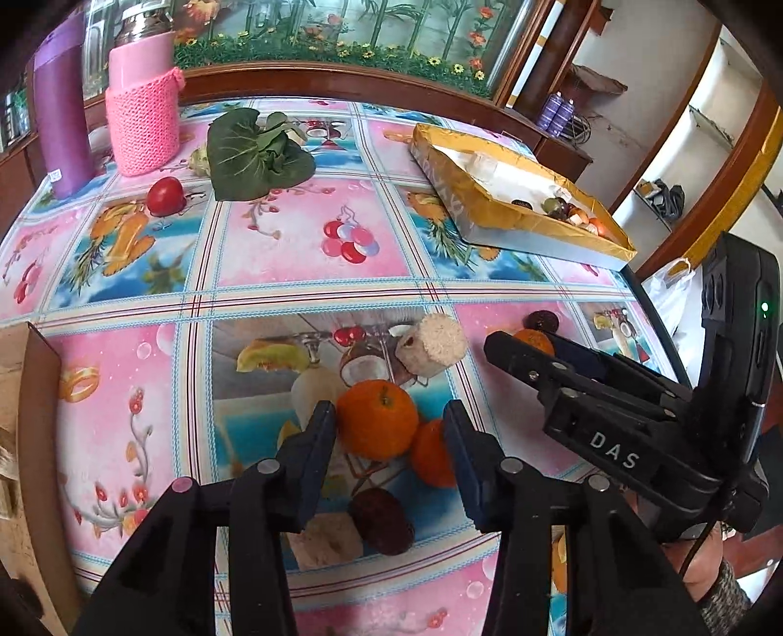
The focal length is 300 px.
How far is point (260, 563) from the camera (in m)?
0.043
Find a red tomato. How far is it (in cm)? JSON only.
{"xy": [166, 195], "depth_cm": 16.1}
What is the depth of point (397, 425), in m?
0.117
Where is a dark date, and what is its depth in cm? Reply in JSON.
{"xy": [381, 520], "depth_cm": 10.1}
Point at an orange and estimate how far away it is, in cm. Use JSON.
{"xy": [377, 418], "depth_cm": 11.5}
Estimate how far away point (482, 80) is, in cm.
92.1
